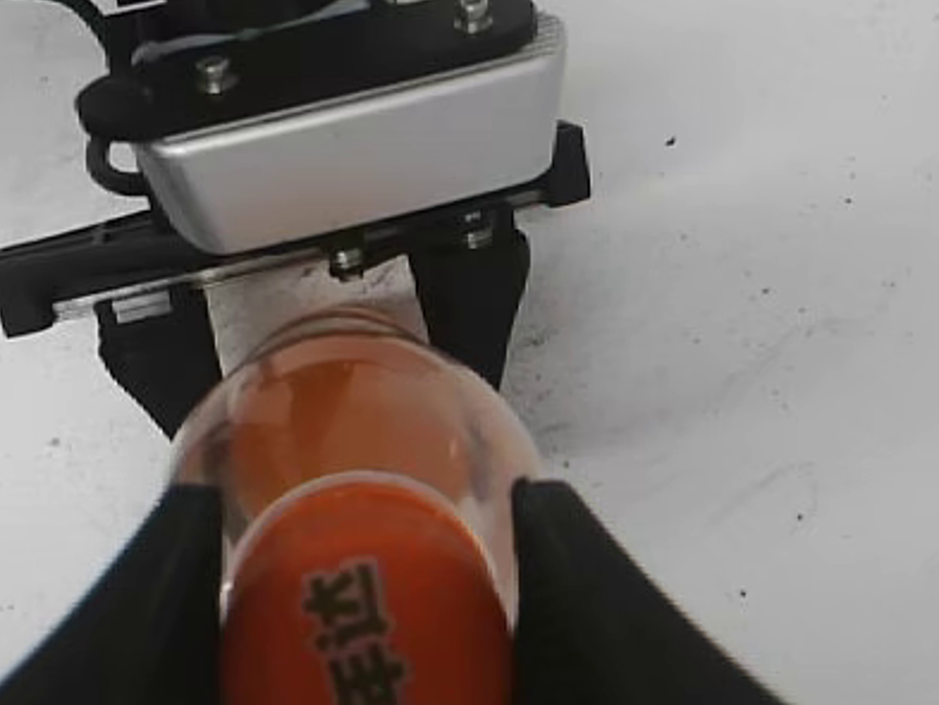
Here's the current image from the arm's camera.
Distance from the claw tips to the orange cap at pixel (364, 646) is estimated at 2.0 centimeters.
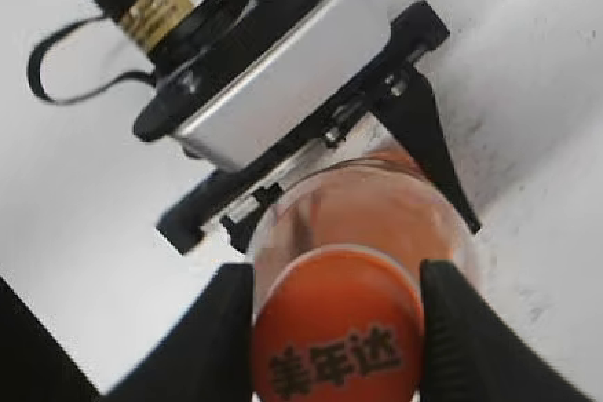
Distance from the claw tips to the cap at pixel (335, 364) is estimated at 2.2 centimeters.
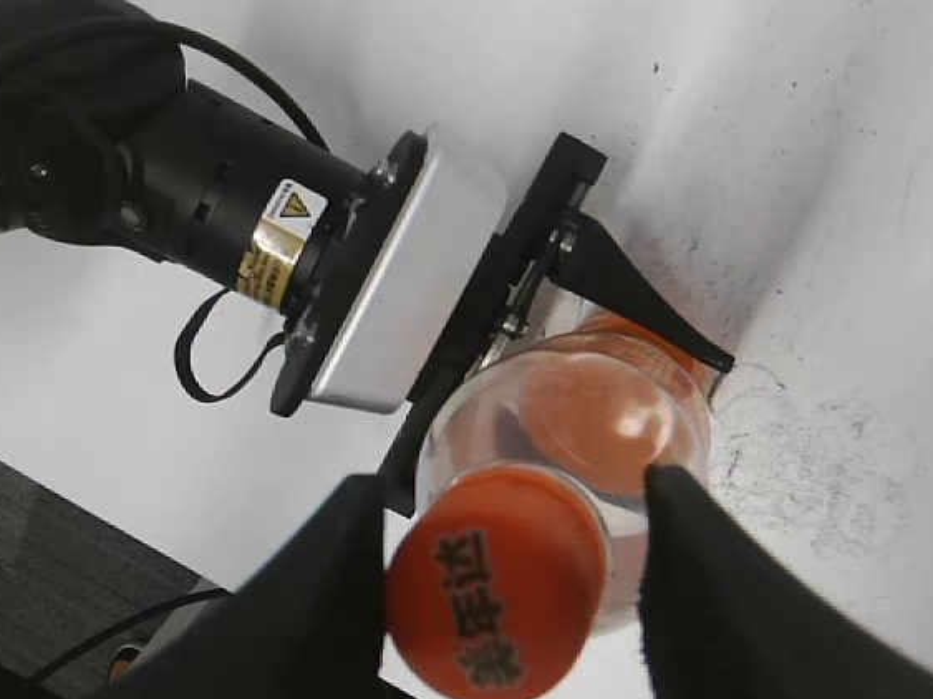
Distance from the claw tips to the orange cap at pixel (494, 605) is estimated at 2.1 centimeters.
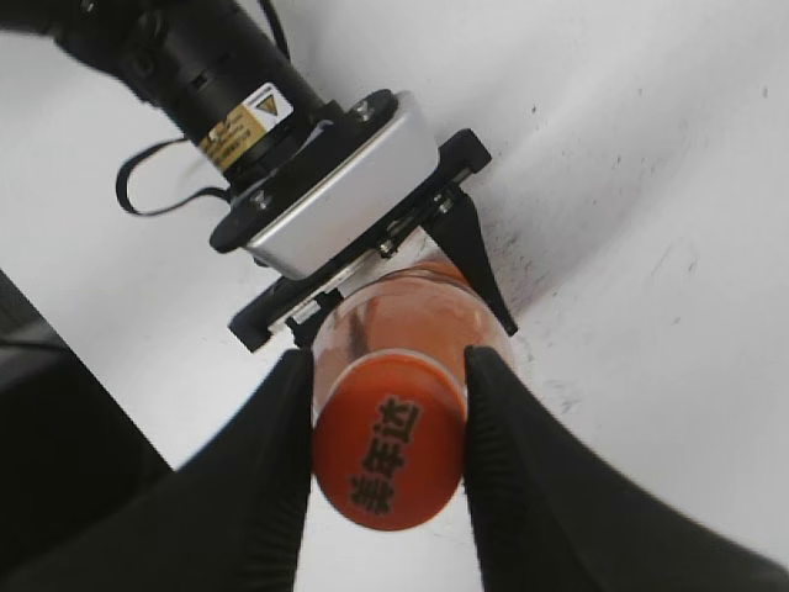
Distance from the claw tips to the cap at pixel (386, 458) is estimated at 2.2 centimeters.
